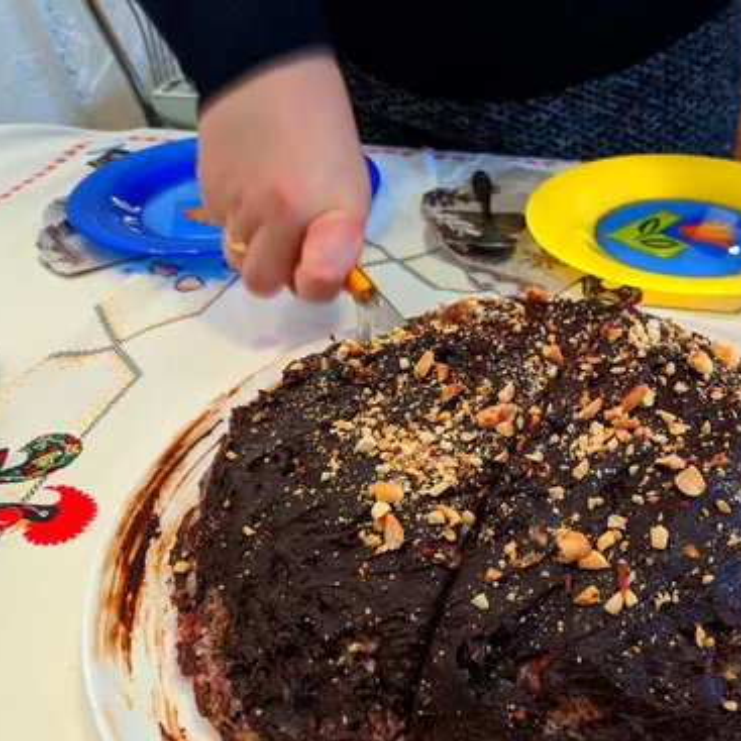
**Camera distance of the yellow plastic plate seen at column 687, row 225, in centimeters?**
73.5

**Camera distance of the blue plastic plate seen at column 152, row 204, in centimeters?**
75.7

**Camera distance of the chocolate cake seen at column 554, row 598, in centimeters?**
43.5

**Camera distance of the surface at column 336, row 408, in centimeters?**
50.0

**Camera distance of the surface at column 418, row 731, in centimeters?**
43.1

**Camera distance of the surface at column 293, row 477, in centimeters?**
47.6

